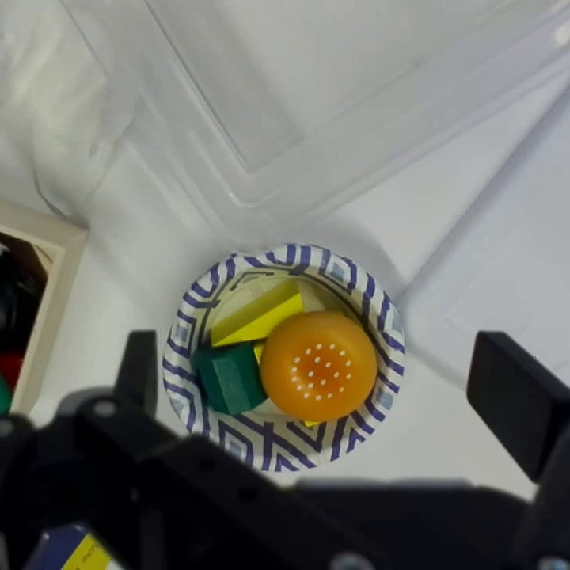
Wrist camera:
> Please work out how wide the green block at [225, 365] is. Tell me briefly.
4 cm, roughly.
